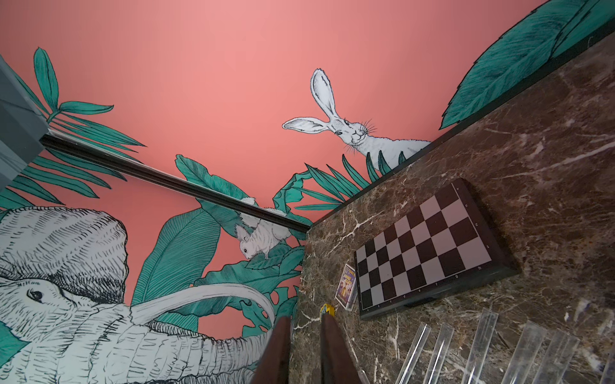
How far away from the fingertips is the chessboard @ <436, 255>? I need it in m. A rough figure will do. ~0.32 m
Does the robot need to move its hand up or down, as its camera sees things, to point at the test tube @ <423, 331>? Down
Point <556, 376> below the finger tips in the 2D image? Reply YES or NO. YES
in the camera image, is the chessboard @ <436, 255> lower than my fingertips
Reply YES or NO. NO
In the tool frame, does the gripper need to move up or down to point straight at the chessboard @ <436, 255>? Down
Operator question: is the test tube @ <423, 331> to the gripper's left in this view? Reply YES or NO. NO
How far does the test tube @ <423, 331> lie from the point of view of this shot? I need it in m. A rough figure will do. ~0.35 m
